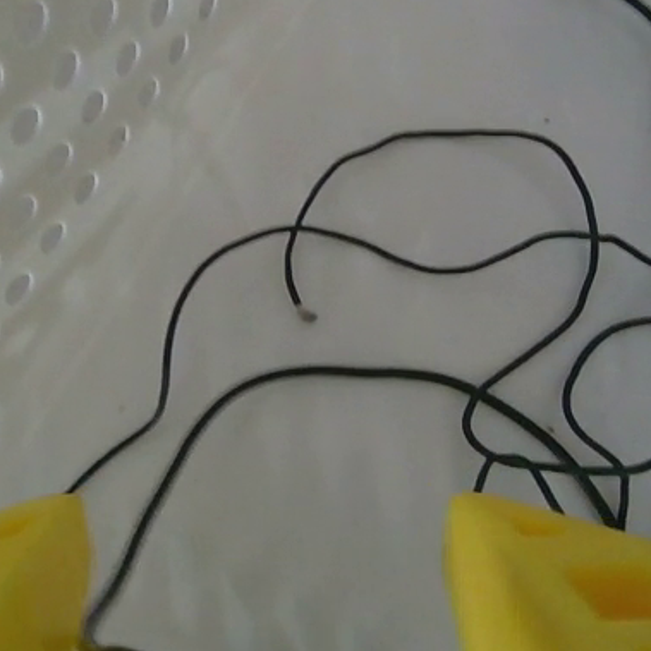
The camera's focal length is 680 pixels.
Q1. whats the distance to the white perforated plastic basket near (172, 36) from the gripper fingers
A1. It's 126 mm.

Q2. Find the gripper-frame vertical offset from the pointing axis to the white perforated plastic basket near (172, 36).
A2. Shift 52 mm up.

